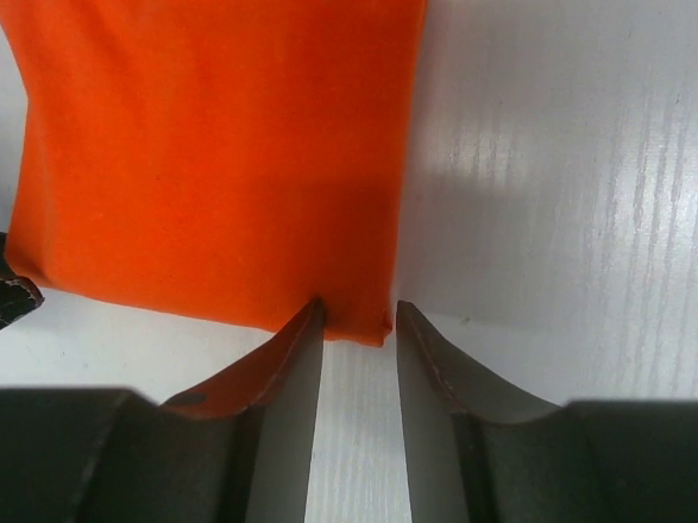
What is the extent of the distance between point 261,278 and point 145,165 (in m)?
0.06

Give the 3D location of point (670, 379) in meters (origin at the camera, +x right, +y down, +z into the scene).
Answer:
(0.095, 0.035, 0.134)

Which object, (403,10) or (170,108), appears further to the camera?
(170,108)

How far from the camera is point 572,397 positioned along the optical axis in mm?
145

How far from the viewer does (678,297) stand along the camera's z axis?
0.13 m

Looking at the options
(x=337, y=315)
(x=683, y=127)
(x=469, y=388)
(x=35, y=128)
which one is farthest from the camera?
(x=35, y=128)

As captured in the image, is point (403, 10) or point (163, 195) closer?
point (403, 10)

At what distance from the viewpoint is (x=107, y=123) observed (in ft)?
0.57

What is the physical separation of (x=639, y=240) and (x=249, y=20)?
0.14 meters

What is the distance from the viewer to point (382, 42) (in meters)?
0.14

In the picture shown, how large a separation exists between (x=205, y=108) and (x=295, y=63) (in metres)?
0.04

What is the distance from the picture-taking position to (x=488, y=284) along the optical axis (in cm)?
15.0

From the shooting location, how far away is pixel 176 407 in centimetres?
6.9

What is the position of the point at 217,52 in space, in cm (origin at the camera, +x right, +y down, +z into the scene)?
(-4.4, -7.0, 15.6)

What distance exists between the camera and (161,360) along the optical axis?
217 mm

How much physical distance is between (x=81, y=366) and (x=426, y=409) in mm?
219

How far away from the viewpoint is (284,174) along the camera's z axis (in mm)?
157

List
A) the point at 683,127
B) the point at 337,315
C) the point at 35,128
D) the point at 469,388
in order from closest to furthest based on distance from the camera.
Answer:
the point at 469,388 → the point at 683,127 → the point at 337,315 → the point at 35,128

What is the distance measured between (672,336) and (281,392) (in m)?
0.12

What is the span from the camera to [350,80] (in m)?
0.14

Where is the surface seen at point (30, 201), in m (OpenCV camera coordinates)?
(-0.133, -0.025, 0.195)

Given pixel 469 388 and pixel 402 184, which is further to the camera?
pixel 402 184

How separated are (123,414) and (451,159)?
130 mm
